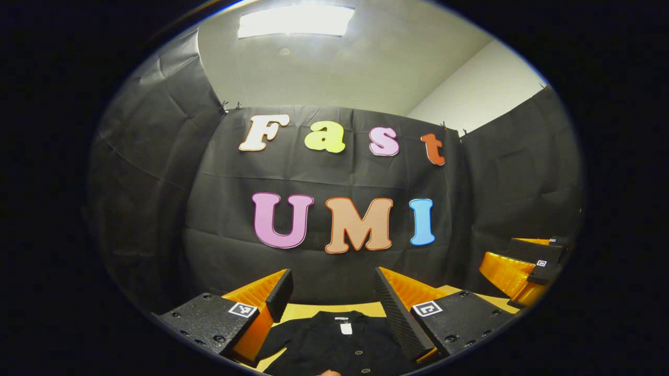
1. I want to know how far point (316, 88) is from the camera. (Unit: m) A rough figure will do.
1.87 m
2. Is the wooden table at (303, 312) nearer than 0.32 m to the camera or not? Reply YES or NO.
NO
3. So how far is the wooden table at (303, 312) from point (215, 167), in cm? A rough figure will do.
97 cm
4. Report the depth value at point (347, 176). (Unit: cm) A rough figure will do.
83 cm
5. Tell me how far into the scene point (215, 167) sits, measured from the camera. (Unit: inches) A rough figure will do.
31 in
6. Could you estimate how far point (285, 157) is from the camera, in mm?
846 mm
